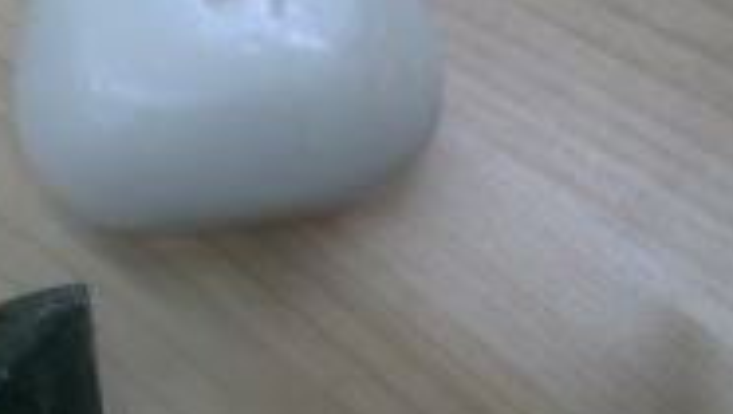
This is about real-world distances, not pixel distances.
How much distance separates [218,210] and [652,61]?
65 millimetres

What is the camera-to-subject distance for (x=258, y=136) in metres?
0.096

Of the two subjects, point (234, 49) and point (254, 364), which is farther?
point (254, 364)

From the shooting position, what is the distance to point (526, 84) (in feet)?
0.403

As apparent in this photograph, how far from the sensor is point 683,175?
4.72 inches

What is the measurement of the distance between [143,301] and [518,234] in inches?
2.09

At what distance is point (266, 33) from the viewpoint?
0.308ft

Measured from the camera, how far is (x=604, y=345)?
0.116 m

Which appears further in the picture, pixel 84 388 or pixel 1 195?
pixel 1 195

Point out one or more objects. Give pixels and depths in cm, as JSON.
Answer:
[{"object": "soap bar", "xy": [226, 25], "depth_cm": 9.4}]

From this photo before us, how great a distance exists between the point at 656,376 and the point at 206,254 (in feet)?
0.212

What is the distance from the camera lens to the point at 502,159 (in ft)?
0.398

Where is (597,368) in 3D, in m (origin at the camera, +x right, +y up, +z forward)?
(0.032, -0.022, 0.116)

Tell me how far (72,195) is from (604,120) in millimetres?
72

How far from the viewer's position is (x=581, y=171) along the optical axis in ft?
0.396

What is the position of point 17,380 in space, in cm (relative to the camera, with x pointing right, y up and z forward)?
(-3.1, -1.5, 7.6)

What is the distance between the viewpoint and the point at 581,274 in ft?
0.388
